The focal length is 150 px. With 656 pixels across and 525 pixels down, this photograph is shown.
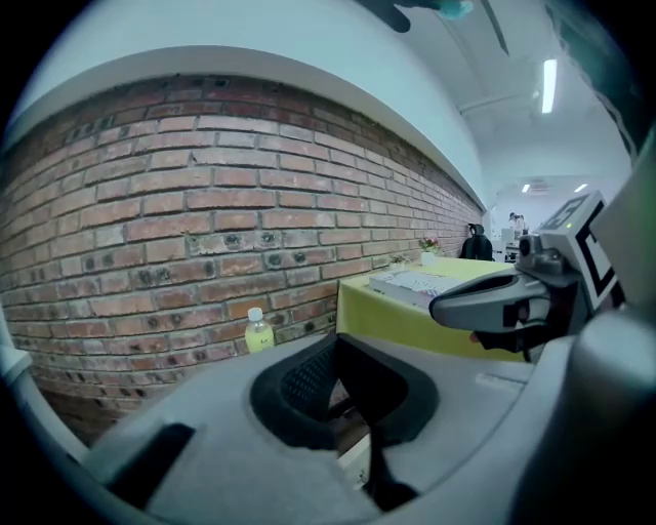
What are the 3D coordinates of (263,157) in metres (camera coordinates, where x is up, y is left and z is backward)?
(0.291, 0.192, -0.369)

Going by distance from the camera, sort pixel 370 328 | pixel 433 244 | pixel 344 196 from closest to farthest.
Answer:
pixel 370 328
pixel 344 196
pixel 433 244

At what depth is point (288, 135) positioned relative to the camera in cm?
39.6

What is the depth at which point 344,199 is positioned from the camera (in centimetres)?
52.9

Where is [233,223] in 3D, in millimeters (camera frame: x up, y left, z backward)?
(94, 251, -349)

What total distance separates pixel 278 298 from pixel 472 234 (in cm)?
224.7

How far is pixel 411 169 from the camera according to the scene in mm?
765

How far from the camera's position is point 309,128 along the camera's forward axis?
428 millimetres

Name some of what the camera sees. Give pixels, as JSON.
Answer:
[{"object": "bin", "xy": [353, 462]}]

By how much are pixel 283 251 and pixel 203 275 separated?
0.221 meters

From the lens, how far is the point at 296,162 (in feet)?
1.386

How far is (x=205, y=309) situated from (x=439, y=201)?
145.3 centimetres

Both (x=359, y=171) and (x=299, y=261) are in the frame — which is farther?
(x=359, y=171)

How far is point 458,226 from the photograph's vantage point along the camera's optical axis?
4.394 ft

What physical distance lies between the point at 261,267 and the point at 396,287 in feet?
1.156

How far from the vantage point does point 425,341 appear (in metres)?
0.273

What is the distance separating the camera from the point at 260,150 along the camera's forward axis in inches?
14.25

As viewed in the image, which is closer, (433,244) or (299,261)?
(299,261)
